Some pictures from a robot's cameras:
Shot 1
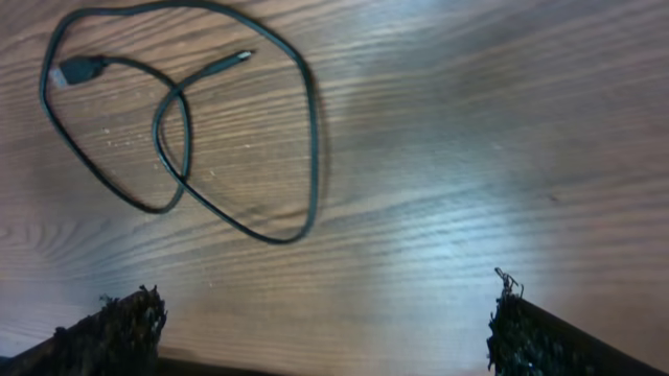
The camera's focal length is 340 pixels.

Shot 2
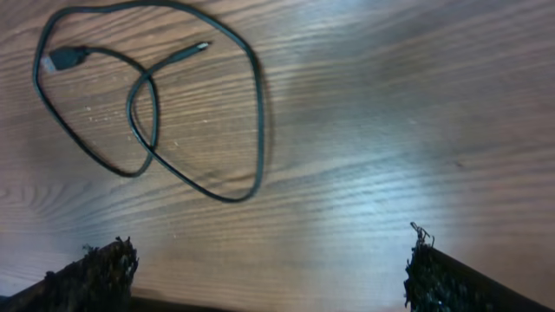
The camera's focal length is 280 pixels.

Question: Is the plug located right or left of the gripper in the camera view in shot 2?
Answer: Left

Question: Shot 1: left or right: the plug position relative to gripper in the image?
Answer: Left

